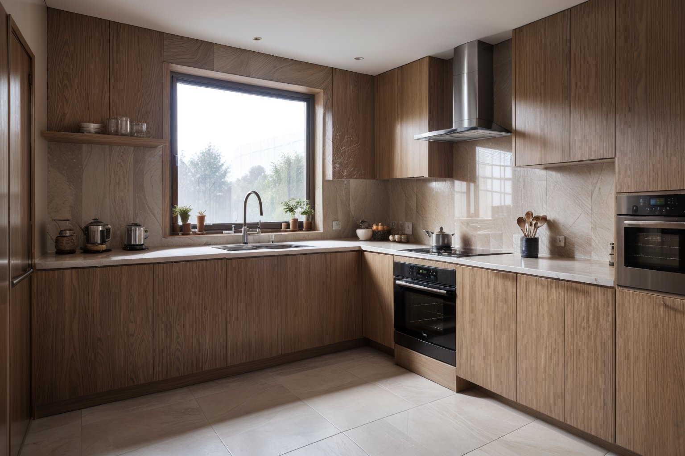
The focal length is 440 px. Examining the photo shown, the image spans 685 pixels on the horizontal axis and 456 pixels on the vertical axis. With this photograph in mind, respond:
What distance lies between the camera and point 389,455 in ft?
6.98

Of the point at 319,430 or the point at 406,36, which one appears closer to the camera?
the point at 319,430

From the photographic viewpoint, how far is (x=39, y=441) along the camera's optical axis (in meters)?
2.23

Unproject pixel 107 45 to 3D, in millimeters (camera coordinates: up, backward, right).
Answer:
(1280, -3088, -1645)

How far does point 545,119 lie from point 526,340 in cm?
136

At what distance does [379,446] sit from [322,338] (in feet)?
4.36

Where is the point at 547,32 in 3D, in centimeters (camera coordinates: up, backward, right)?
(123, -276, 129)

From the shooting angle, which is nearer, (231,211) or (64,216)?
(64,216)

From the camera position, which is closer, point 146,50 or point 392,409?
point 392,409

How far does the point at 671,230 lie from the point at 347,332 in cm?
233

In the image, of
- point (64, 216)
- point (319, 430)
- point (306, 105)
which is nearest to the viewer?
point (319, 430)

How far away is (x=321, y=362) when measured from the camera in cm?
338

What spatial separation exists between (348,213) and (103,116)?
225 cm

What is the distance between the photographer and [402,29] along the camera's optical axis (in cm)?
317

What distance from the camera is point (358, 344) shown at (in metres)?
3.74

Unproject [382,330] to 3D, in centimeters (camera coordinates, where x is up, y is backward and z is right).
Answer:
(-81, -349, 32)

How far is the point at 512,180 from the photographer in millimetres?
3330

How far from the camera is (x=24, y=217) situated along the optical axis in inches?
91.4

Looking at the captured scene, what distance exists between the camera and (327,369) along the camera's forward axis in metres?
3.24

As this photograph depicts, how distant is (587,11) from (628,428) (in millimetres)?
2231

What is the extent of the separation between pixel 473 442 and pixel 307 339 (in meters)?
1.50

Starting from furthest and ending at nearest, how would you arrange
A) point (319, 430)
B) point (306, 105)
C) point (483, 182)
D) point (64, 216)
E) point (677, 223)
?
point (306, 105) → point (483, 182) → point (64, 216) → point (319, 430) → point (677, 223)

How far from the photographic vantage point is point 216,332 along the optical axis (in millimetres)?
2992
